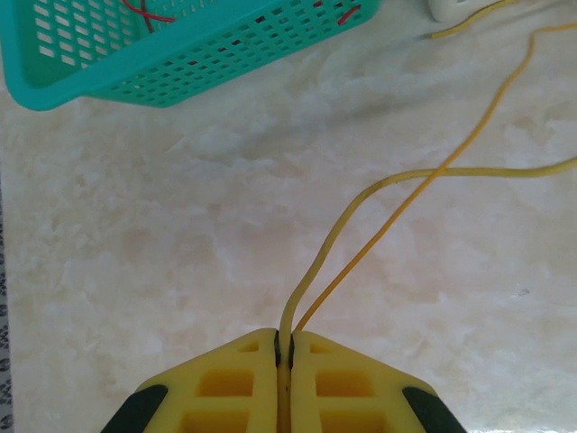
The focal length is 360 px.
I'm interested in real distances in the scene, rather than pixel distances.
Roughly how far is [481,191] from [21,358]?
417 millimetres

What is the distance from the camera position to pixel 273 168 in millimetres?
266

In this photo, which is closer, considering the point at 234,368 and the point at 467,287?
the point at 234,368

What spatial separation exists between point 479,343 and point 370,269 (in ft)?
0.252

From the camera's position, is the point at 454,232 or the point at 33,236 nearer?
the point at 454,232

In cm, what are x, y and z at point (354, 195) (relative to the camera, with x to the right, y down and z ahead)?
(5.0, -1.7, 24.4)

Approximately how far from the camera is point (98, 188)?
0.321 m

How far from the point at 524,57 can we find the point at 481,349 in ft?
0.594

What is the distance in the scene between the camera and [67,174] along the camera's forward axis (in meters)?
0.335

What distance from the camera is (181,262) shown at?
0.932 feet

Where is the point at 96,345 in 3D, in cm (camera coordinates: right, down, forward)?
(-16.2, 11.0, 30.5)

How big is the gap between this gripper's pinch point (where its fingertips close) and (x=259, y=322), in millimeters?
170

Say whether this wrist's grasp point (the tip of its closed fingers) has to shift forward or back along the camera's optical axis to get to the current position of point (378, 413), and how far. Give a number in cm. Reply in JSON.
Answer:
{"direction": "back", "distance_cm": 3.5}

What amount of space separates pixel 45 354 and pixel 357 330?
0.287 m

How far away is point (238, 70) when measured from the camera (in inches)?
10.38

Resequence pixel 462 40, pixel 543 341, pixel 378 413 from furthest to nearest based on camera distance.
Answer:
pixel 462 40 > pixel 543 341 > pixel 378 413

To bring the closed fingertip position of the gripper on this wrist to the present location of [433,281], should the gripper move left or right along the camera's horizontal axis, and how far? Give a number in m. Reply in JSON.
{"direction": "right", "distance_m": 0.094}

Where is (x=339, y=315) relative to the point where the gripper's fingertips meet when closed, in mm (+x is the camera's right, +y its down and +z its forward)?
(38, 30, 146)

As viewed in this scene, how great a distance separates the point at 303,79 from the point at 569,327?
23.0cm

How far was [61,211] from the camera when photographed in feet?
1.093

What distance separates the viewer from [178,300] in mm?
282

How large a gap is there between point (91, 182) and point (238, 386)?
30.9 cm

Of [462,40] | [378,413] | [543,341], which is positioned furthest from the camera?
[462,40]

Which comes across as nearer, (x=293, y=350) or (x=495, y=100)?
(x=293, y=350)

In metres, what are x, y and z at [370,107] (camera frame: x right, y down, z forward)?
(0.061, -0.077, 0.246)

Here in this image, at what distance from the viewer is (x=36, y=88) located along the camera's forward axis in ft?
0.680

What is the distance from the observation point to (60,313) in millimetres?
322
